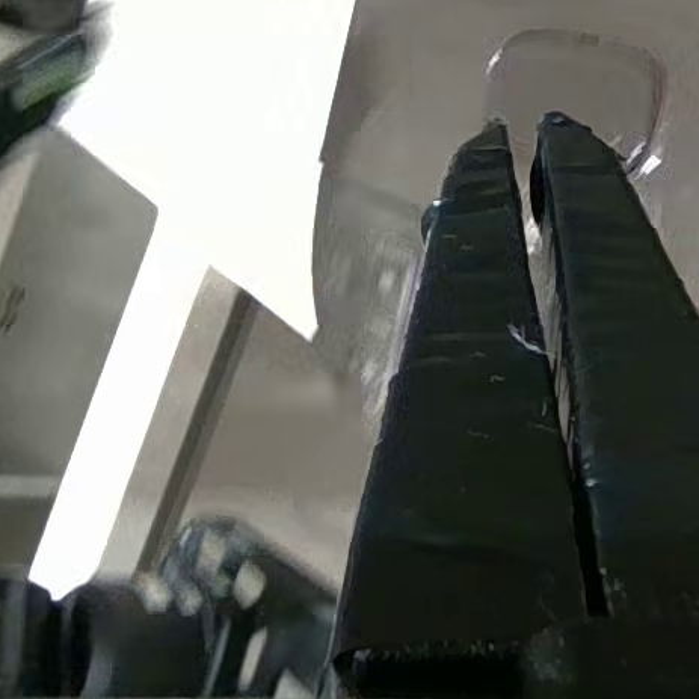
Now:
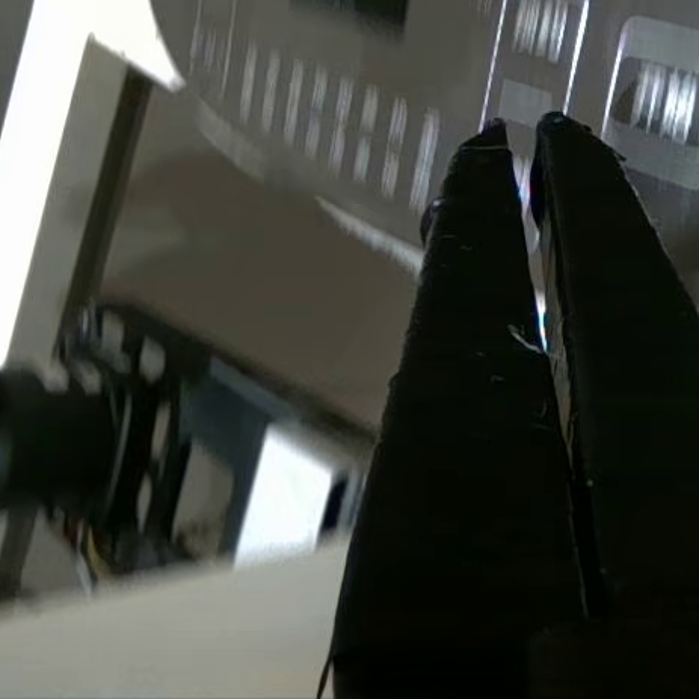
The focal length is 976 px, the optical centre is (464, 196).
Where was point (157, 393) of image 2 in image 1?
[252, 620]
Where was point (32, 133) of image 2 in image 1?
[147, 340]
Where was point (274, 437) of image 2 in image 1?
hidden
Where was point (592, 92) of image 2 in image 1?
out of view
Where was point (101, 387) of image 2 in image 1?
[199, 609]
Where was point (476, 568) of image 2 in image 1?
on the gripper
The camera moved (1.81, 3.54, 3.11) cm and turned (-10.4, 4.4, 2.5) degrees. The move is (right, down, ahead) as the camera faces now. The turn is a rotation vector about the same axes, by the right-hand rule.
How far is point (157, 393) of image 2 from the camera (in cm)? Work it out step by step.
In image 1: (252, 620)
Lens distortion: small
With the camera's turn undone = (252, 620) rotated by (10.4, -4.4, -2.5) degrees = (202, 438)
Parallax in x = 202 - 157 = 45 px
Pixels from centre = 202 - 464 = -262 px
Depth = (focal length * move right - pixels from centre * move ahead) / parallax = (976 * 1.81 - (-262) * 3.11) / 45 = (1766.56 - (-814.82)) / 45 = 2581.38 / 45 = 57.4 cm
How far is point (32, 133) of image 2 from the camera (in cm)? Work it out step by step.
In image 1: (147, 340)
Lens distortion: small
With the camera's turn undone = (147, 340) rotated by (10.4, -4.4, -2.5) degrees = (69, 179)
Parallax in y = 179 - 133 = 46 px
Pixels from centre = 179 - 196 = -17 px
Depth = (focal length * move down - pixels from centre * move ahead) / parallax = (976 * 3.54 - (-17) * 3.11) / 46 = (3455.04 - (-52.87)) / 46 = 3507.91 / 46 = 76.3 cm
